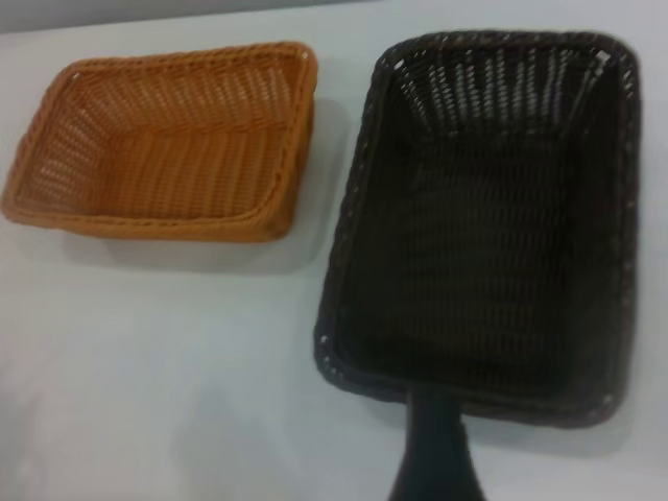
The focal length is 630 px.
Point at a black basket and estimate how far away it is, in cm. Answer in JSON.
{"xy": [491, 210], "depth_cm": 54.0}
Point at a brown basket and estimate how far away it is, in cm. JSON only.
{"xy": [166, 146], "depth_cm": 69.9}
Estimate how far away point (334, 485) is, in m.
0.49
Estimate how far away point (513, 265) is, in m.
0.51
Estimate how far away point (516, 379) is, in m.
0.47
